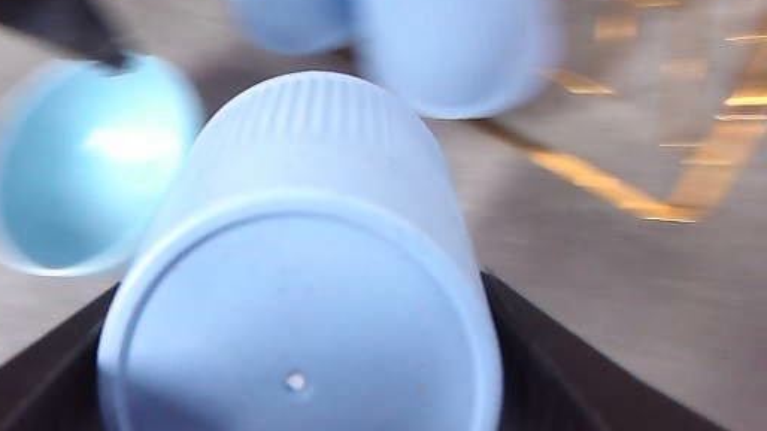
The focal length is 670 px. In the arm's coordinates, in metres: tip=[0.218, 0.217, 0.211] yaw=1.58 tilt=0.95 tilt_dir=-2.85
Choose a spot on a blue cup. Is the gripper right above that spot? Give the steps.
Blue cup: at (78, 158)
Going straight down, the gripper lands at: (306, 304)
Error right in the image ≈ -0.194 m
Error up in the image ≈ 0.145 m
Image right, in the arm's axes = (cos(yaw), sin(yaw)) = (cos(1.58), sin(1.58)) = (-0.009, 1.000)
Image up, in the arm's axes = (-sin(yaw), cos(yaw)) = (-1.000, -0.009)
Move = error right × image right + error up × image up = -0.194 × (-0.009, 1.000) + 0.145 × (-1.000, -0.009) = (-0.143, -0.195) m
New position = tip + move = (0.218, 0.217) + (-0.143, -0.195) = (0.075, 0.022) m
Distance to move = √((-0.143)² + (-0.195)²) = 0.242 m
Lined up (within 0.02 m)? 0.242 ≥ 0.02, so no
